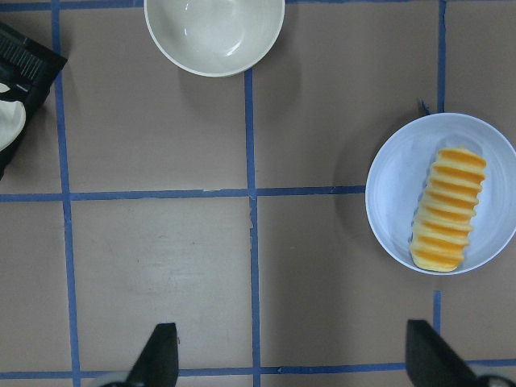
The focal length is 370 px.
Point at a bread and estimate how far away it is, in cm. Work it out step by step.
Location: (447, 210)
Endpoints: (431, 271), (462, 148)
Span in the image = √((462 - 431)² + (271 - 148)²) = 127 px
Real span ≈ 15.2 cm
Distance from the camera = focal length · real span / span in the image = 370 · 15.2 / 127 = 44.3 cm
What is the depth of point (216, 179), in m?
0.482
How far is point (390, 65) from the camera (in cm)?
47.3
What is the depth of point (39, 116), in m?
0.474
